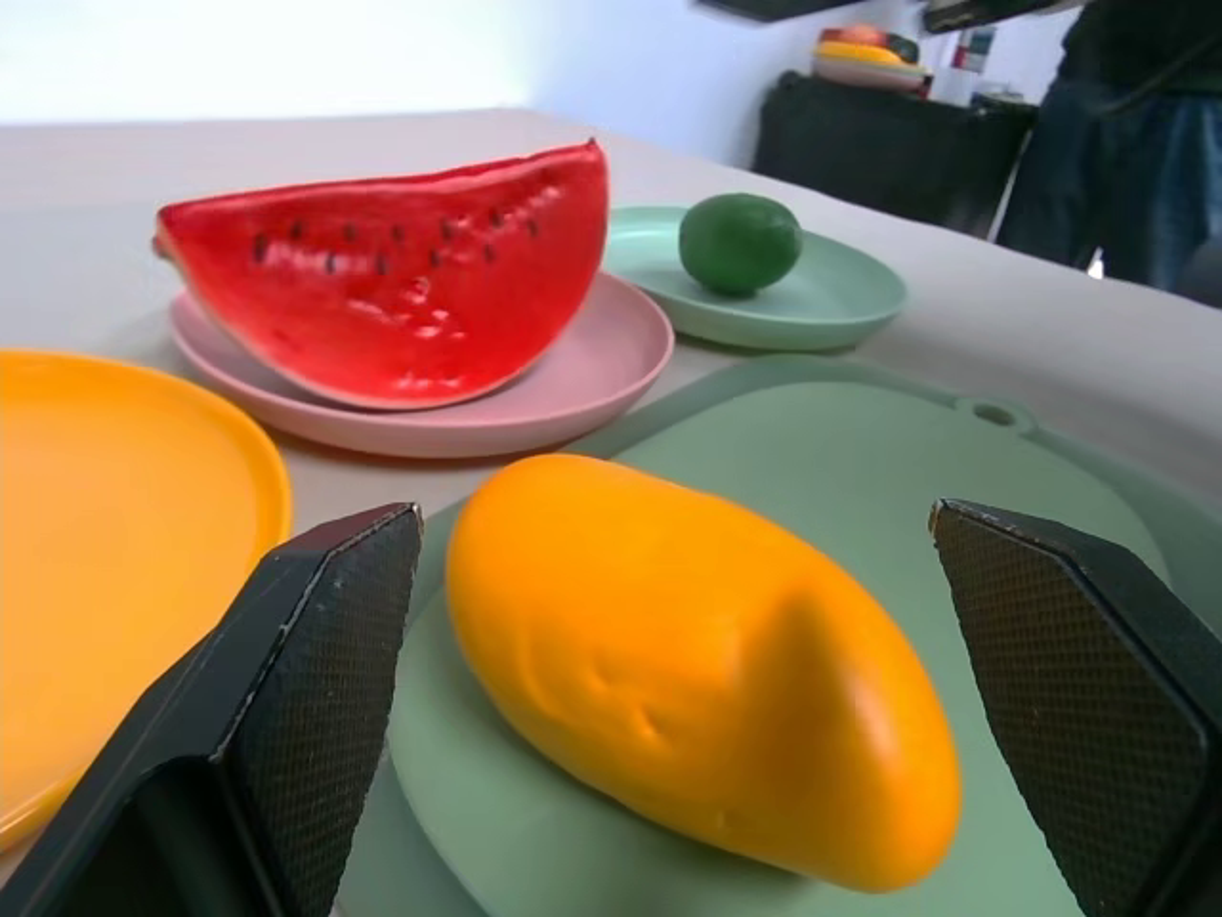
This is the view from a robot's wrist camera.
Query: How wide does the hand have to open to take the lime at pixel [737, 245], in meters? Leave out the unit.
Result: 0.064
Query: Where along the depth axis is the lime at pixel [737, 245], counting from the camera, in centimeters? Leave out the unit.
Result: 38.7
